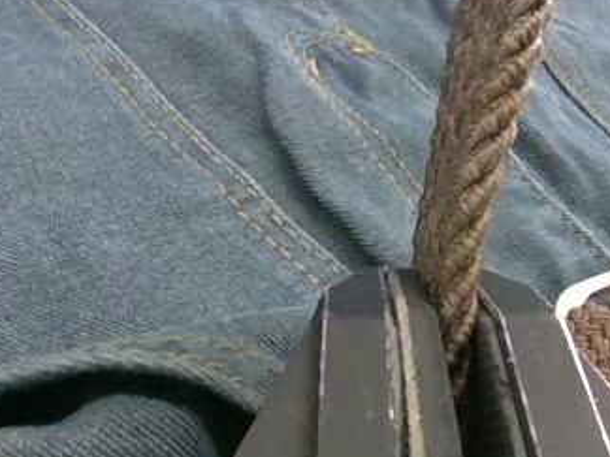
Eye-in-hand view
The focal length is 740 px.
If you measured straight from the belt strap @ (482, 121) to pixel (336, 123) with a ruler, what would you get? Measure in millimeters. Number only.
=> 130
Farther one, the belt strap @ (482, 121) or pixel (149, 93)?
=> pixel (149, 93)
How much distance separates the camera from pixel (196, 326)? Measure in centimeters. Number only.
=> 13.9
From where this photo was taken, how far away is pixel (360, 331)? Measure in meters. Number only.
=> 0.070
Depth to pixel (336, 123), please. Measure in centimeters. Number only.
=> 20.2
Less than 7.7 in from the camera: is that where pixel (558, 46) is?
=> No.
